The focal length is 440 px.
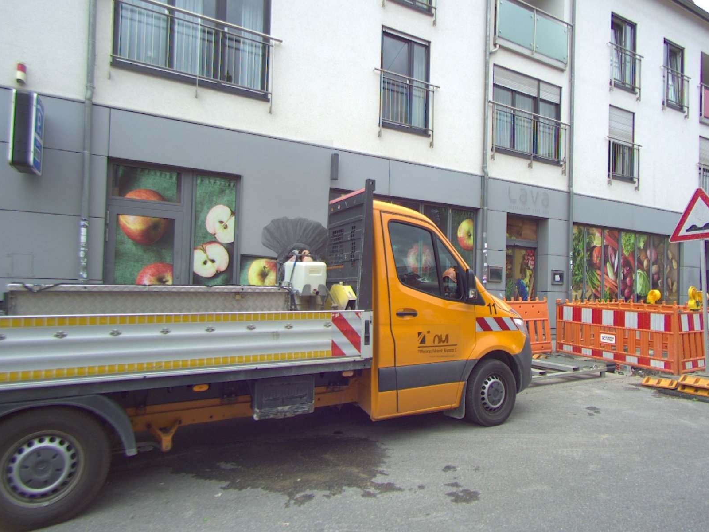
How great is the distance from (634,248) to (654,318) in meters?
8.61

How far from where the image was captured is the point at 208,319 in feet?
10.3

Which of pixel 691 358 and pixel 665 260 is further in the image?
pixel 665 260

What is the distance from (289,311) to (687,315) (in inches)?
273

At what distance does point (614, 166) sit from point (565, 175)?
121 inches

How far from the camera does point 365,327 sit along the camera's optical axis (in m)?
3.79

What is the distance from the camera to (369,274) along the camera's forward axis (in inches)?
155

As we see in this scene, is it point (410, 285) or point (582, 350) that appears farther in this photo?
point (582, 350)

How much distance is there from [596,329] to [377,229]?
7317mm

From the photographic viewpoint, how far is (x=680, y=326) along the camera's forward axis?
6875mm

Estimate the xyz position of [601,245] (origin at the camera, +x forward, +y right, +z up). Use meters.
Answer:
(13.33, 7.57, 0.60)

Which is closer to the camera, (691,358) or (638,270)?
(691,358)

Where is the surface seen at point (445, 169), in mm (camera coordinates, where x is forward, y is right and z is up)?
(10320, 2149, 2193)

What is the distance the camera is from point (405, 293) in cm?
414

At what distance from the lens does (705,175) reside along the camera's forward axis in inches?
644

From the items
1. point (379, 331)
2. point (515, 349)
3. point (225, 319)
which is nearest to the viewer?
point (225, 319)

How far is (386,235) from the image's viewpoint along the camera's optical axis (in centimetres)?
398

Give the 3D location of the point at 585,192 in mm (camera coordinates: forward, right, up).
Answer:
(12811, 6790, 2066)

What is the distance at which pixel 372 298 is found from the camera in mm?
3959

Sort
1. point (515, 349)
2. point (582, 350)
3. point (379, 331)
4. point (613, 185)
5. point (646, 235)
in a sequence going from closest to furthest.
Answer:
1. point (379, 331)
2. point (515, 349)
3. point (582, 350)
4. point (613, 185)
5. point (646, 235)

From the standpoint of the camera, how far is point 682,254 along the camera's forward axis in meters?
15.2

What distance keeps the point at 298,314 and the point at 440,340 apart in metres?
1.58

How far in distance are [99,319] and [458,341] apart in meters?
3.17
